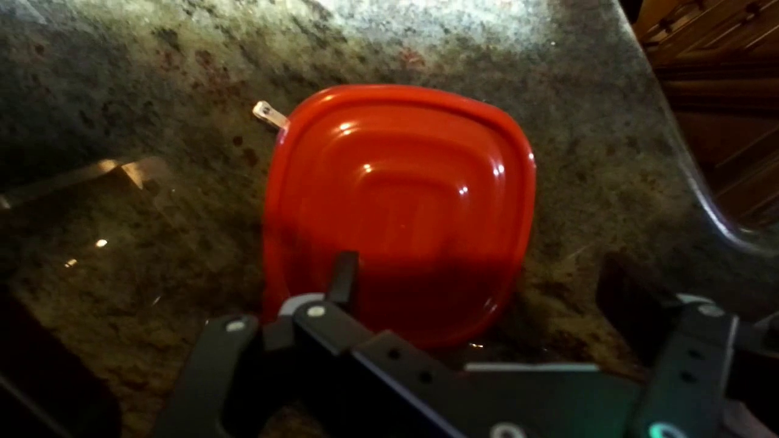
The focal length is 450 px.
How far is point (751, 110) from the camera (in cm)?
49.6
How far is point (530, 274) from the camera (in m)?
0.293
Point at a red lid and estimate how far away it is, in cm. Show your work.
Position in the image: (401, 180)
Endpoints: (266, 190), (528, 236)
Size in the image = √((528 - 266)² + (236 - 190)²) = 266 px
True size ≈ 15.6 cm
Depth = focal length × true size / size in the image = 450 × 15.6 / 266 = 26.4 cm
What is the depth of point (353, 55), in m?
0.249
